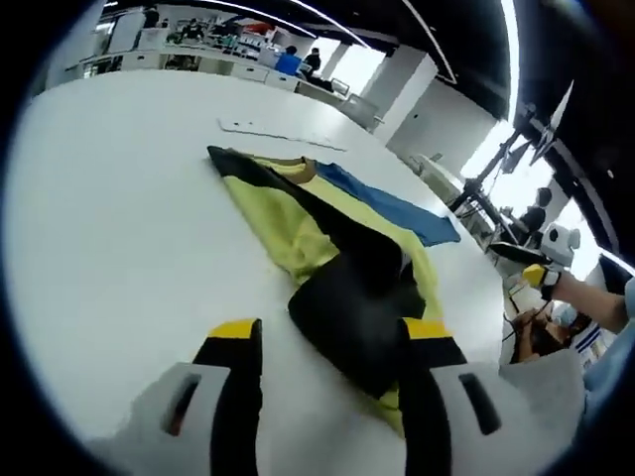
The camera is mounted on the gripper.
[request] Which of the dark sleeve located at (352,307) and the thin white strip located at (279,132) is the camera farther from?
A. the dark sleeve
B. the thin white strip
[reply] B
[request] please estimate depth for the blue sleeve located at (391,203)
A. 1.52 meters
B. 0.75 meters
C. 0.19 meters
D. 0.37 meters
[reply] D
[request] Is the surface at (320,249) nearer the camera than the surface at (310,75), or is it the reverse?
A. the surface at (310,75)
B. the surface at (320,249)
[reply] B
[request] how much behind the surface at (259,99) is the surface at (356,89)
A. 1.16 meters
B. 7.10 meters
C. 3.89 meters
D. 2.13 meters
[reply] C
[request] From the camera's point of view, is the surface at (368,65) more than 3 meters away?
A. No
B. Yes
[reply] B
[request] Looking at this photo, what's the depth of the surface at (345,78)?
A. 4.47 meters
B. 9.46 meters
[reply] A
